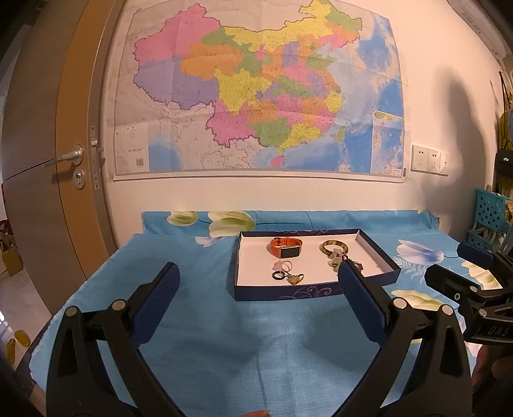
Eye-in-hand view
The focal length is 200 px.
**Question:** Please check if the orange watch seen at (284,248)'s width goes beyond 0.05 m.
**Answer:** Yes.

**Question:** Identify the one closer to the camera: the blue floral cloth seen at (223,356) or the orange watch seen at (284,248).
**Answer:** Of the blue floral cloth seen at (223,356) and the orange watch seen at (284,248), the lower depth value goes to the blue floral cloth.

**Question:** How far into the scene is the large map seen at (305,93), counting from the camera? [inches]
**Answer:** From the lens, the large map seen at (305,93) is about 17.2 in away.

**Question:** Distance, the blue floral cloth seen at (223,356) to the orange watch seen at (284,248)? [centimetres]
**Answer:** The orange watch seen at (284,248) lies at a distance from the blue floral cloth seen at (223,356) of about 24.2 cm.

